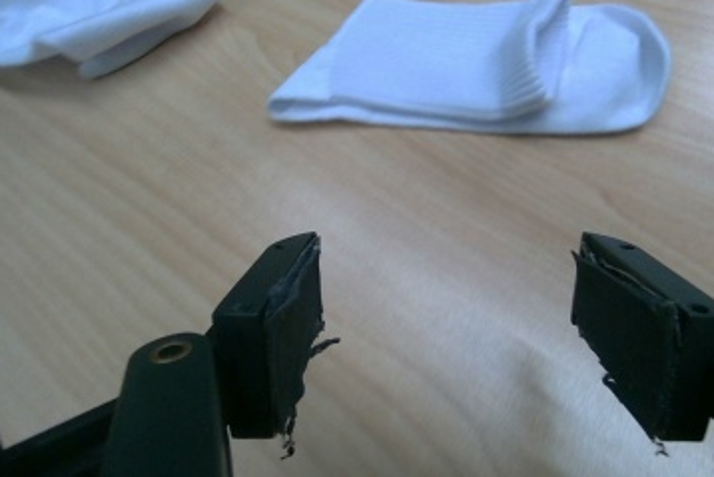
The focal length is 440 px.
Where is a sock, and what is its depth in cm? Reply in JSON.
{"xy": [535, 66], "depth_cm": 18.1}
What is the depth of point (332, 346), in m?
0.157
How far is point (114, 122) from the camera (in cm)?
22.3
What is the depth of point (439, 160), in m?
0.188
